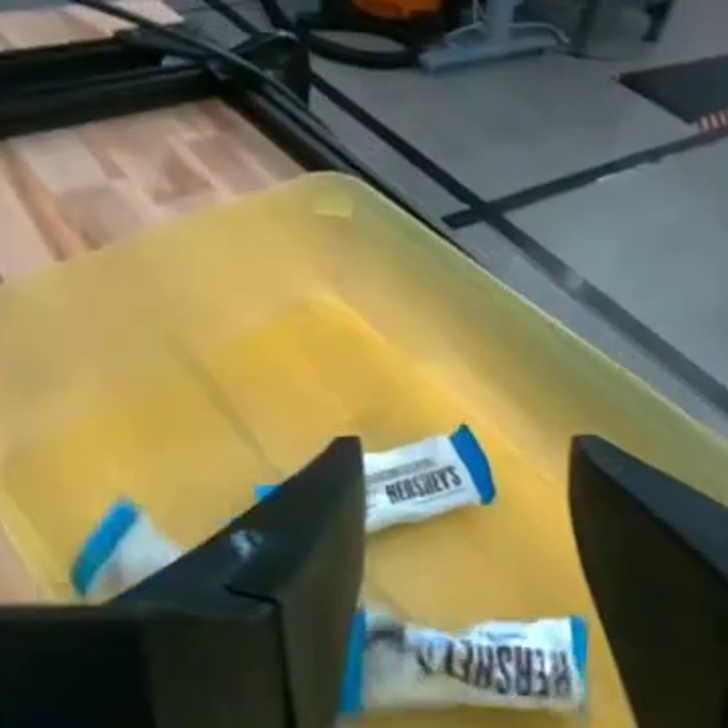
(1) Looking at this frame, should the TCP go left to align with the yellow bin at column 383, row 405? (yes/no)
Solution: yes
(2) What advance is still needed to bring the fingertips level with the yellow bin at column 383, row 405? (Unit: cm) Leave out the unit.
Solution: 17.2
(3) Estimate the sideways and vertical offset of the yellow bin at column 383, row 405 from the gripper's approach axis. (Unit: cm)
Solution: left by 2.8, down by 6.8
